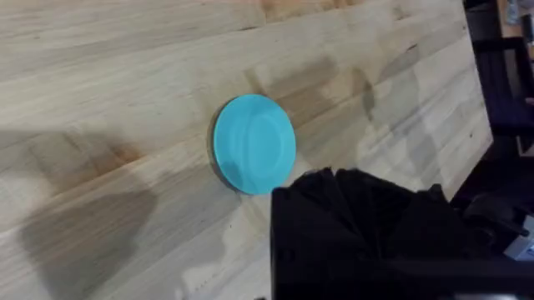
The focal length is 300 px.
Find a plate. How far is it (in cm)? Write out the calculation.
Position in the image: (254, 144)
Opposite edges: (254, 94), (254, 193)
Size in pixels = 193 - 94 = 99 px
Actual size ~ 11.5 cm
Depth = focal length * actual size / size in pixels = 300 * 11.5 / 99 = 34.8 cm
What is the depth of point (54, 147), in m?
0.238
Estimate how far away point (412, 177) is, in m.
0.576
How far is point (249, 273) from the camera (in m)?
0.337
